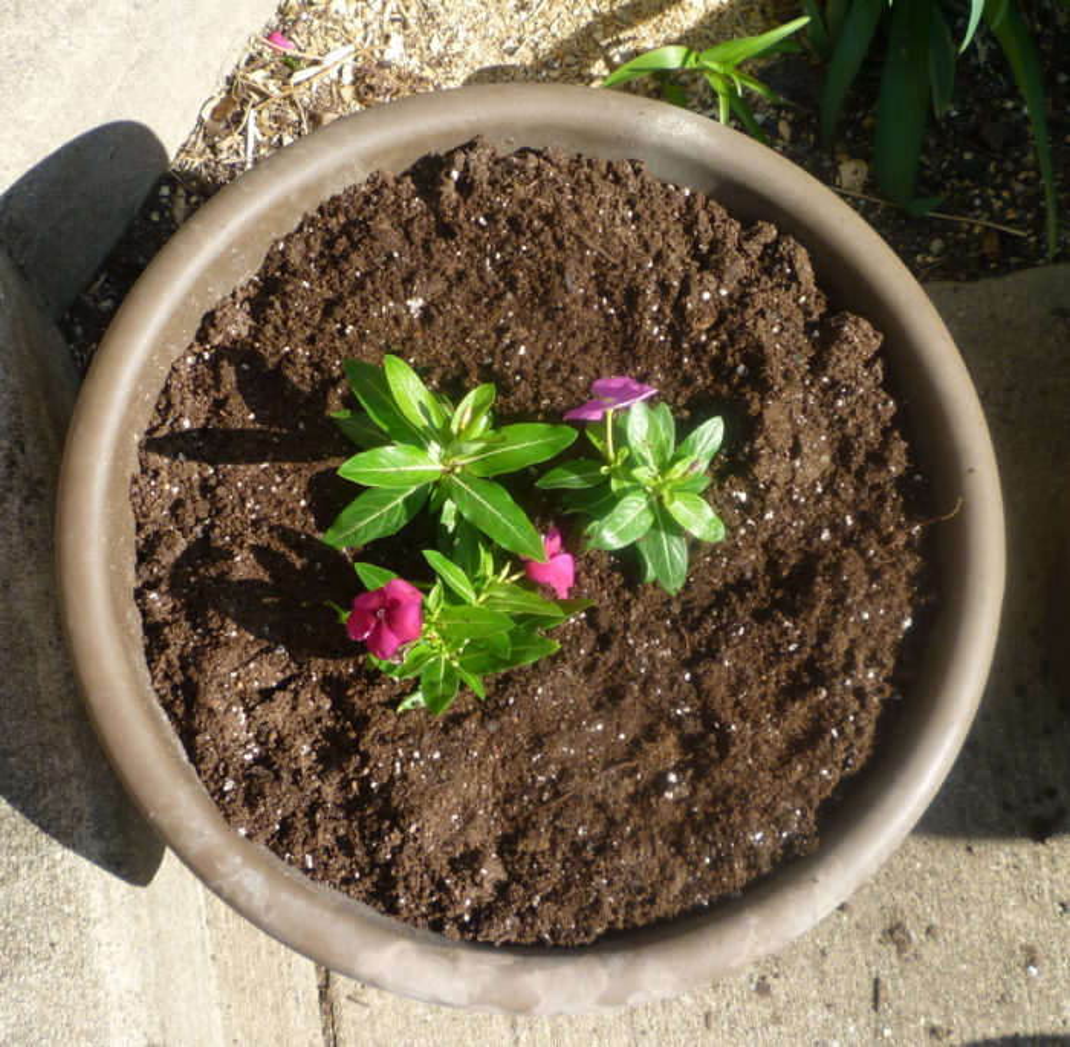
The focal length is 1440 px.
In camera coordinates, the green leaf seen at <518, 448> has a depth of 65.0 cm.
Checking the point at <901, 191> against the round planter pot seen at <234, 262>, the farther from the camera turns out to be the point at <901, 191>.
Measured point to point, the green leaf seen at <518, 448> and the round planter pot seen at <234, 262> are 18.8 cm apart.
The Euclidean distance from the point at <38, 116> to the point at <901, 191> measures 49.9 cm.
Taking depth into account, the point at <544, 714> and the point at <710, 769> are 8.7 cm apart.
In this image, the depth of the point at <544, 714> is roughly 73.3 cm.
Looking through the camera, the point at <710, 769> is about 72.1 cm away.
